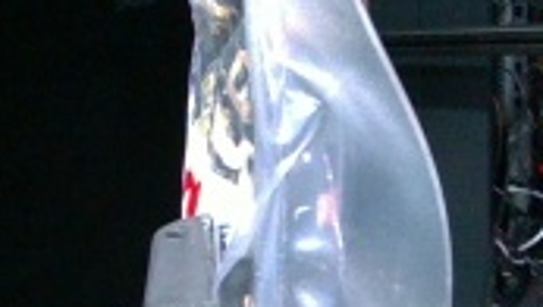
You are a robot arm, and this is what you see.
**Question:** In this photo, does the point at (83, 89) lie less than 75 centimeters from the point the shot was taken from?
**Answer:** no

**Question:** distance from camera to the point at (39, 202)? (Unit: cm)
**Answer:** 107.8 centimeters

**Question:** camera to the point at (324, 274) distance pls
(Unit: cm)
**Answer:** 6.7 centimeters

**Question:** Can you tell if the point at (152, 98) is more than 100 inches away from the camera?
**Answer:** no

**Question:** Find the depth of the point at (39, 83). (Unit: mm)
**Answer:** 1072 millimeters

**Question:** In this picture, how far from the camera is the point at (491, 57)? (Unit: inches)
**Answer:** 48.5 inches

